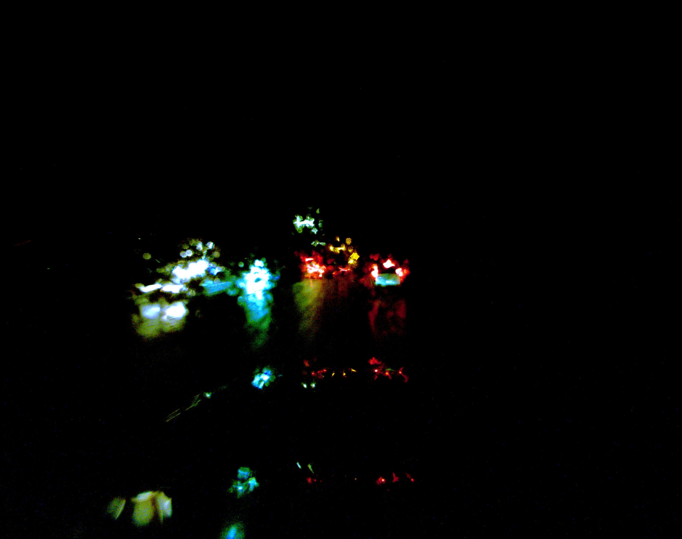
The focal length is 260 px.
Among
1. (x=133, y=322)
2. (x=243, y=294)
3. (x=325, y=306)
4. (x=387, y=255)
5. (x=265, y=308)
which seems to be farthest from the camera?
(x=265, y=308)

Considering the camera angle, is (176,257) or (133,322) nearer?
(133,322)

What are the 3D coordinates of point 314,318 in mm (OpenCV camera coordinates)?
(-967, 1506, 7755)

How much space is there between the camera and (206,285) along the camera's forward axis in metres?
16.7

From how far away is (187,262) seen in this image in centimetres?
2197

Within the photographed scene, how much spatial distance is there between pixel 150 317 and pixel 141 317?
0.72m

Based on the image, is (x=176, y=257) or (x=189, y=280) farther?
(x=176, y=257)

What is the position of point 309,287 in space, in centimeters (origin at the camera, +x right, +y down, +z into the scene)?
(-781, 402, 5429)

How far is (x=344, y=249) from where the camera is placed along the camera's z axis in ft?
212

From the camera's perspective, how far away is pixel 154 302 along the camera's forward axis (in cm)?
1380

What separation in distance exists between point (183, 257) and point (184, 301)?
9.35 metres

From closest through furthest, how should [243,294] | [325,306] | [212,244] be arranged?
1. [325,306]
2. [243,294]
3. [212,244]

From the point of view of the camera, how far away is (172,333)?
20.5 ft

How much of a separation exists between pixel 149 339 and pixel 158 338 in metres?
0.18

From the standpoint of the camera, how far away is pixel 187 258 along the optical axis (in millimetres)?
22017

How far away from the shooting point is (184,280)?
14.7 meters

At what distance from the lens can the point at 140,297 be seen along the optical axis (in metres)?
15.0

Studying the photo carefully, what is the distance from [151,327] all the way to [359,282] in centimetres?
965

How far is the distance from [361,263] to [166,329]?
979 cm

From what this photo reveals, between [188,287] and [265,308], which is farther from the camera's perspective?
[265,308]

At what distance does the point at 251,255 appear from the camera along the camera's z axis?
832 inches

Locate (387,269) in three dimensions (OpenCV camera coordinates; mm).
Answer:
(2386, 59, 14451)

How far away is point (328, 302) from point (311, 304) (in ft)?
2.66
